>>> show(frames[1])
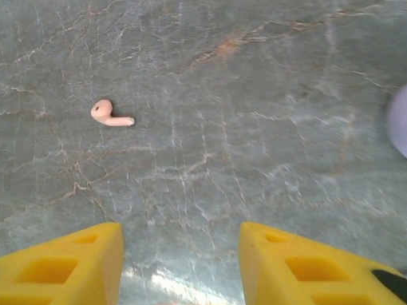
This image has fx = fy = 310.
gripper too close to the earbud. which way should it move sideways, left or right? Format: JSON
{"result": "right"}
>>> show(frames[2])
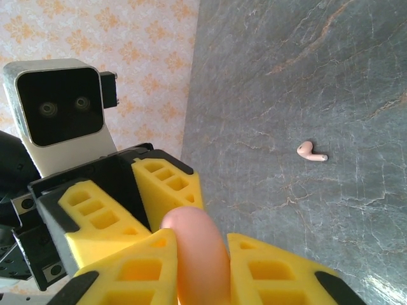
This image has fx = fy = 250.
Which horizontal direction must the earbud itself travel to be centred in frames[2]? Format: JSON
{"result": "left"}
